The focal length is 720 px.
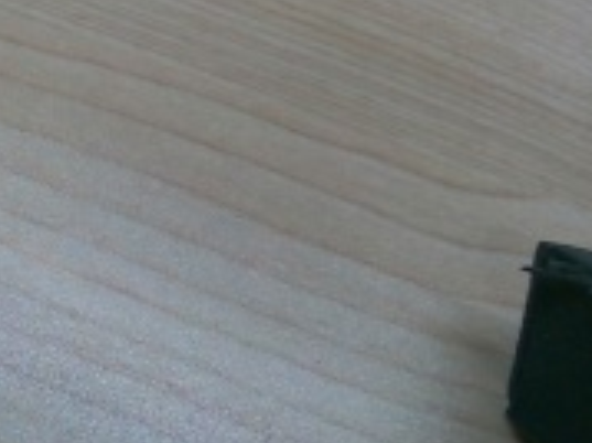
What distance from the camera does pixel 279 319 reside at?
0.348ft

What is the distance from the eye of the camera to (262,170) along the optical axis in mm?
117

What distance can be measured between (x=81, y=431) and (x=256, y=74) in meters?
0.067

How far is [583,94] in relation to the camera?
0.137 metres

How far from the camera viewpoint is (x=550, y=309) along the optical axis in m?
0.088

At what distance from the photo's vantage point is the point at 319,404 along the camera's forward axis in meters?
0.101

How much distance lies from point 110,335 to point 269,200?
33 mm

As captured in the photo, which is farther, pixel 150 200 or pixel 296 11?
pixel 296 11

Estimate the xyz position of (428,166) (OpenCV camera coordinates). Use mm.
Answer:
(20, -9, 123)

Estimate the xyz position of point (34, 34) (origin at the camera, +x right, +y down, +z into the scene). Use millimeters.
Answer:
(-46, -33, 122)

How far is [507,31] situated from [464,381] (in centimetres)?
6.7

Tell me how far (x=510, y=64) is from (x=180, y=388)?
0.271 feet

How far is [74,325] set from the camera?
0.099 metres

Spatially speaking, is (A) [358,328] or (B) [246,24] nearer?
(A) [358,328]

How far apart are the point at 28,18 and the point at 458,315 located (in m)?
0.088

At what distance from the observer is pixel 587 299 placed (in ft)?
0.271

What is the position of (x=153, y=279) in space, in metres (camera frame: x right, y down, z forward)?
(-0.021, 0.009, 0.105)

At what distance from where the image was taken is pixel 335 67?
0.426 feet

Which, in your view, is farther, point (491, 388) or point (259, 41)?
point (259, 41)

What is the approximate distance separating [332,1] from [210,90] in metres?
0.031

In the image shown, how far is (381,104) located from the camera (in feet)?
0.419
